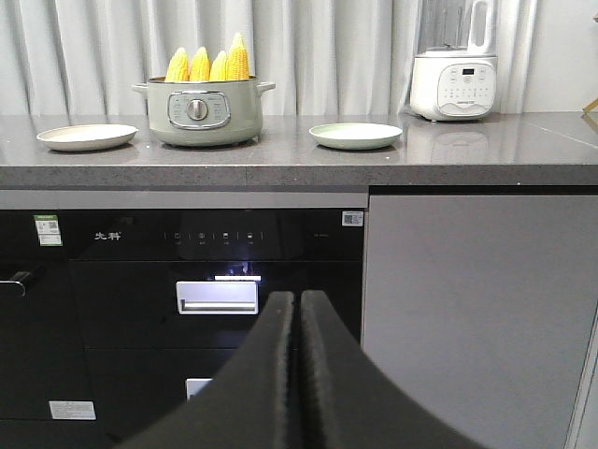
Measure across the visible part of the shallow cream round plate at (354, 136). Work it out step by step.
Physical size ≈ 17.1 cm
Endpoints: (312, 136), (397, 136)
Size in the image = 397 − 312 = 85 px
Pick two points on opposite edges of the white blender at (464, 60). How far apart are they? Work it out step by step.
Physical size ≈ 20.2 cm
Endpoints: (415, 60), (496, 60)
Size in the image = 496 − 415 = 81 px
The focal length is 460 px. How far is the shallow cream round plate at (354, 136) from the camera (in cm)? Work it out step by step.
Depth = focal length × physical size / size in the image = 460 × 17.1 / 85 = 92.5 cm
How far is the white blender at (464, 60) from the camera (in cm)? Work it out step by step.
Depth = focal length × physical size / size in the image = 460 × 20.2 / 81 = 114.7 cm
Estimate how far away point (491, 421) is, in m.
1.040
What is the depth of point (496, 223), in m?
0.872
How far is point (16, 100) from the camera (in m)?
1.462
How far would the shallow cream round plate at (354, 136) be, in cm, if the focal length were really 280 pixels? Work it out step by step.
Depth = focal length × physical size / size in the image = 280 × 17.1 / 85 = 56.3 cm
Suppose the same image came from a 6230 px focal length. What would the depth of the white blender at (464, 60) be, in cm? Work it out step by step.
Depth = focal length × physical size / size in the image = 6230 × 20.2 / 81 = 1553.7 cm
